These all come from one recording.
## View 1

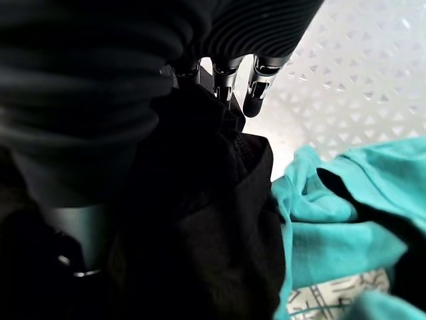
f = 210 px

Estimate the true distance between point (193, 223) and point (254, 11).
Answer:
around 3.2 inches
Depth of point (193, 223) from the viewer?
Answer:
around 3.7 inches
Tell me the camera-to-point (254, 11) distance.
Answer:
around 2.7 inches
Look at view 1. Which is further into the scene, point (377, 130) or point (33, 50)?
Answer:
point (377, 130)
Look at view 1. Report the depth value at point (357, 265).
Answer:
around 5.3 inches
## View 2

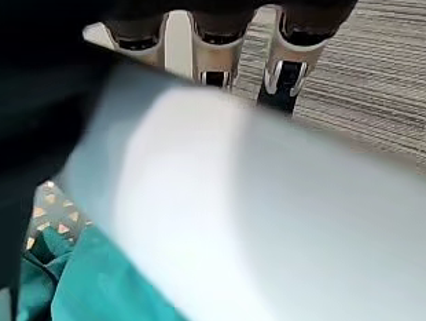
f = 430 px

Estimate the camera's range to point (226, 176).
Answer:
around 2.5 inches
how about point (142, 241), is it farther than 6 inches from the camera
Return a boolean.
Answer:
false
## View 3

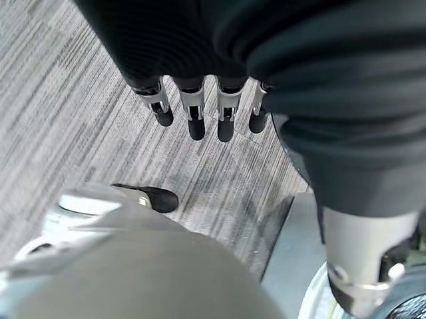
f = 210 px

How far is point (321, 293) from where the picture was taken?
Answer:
around 16.1 inches
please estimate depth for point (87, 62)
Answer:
around 20.6 inches
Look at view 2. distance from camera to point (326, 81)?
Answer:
around 30.4 inches
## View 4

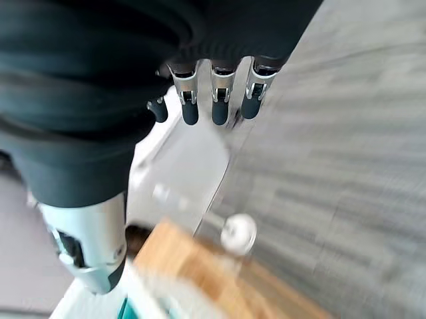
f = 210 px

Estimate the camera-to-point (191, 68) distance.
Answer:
around 4.9 inches
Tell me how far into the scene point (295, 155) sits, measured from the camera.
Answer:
around 32.8 inches
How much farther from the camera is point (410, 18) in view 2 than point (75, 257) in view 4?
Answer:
27.4 inches
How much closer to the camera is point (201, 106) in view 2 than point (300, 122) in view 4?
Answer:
32.6 inches
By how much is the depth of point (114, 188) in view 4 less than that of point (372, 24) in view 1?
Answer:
3.9 inches
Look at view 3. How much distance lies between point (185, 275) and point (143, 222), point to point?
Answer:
around 3.5 inches
